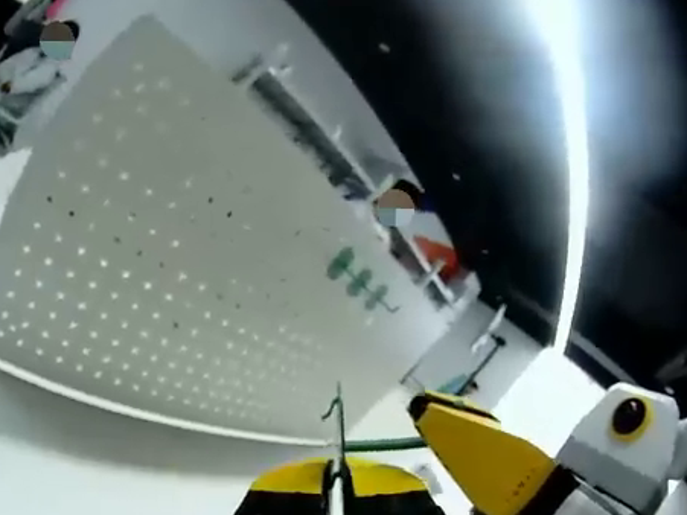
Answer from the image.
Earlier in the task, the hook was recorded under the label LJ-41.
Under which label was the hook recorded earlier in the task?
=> LJ-41
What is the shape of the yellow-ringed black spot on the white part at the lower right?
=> The spot is round.
Estimate the distance between the camera and the spot at <137, 339>.
=> around 28.5 centimetres
Could you work out the distance between the spot at <541, 239> and the spot at <140, 250>?
=> around 365.0 centimetres
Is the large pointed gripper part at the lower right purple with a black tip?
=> No, it is yellow with a black tip.
what is distance of the white pegboard at pixel <175, 276> to the camera
=> around 28.6 centimetres
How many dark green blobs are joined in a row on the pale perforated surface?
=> There are three dark green blobs in the row.
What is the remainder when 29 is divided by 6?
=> The remainder is 5.
Tell me how far it is between the spot at <434, 424> and the white pegboard at pixel <175, 276>.
=> around 28.1 centimetres
